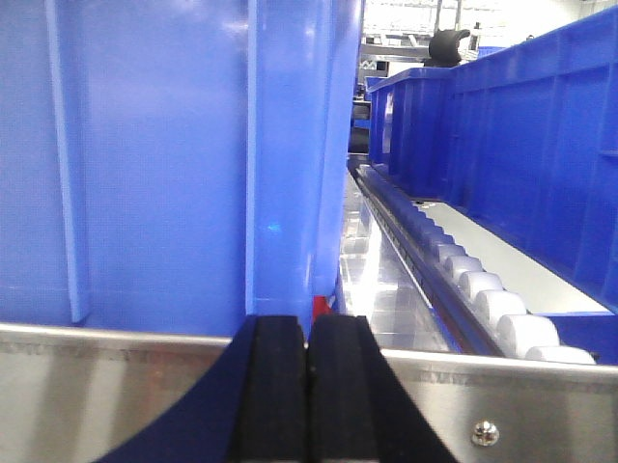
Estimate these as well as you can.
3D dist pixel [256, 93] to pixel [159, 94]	0.035 meters
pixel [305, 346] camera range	0.096 meters
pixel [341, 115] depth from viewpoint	0.192 meters
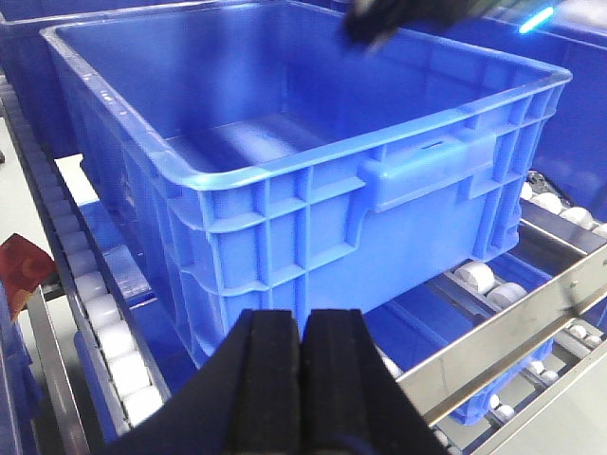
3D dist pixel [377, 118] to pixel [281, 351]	0.488 meters
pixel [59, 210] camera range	0.508 meters
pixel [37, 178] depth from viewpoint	0.556 meters
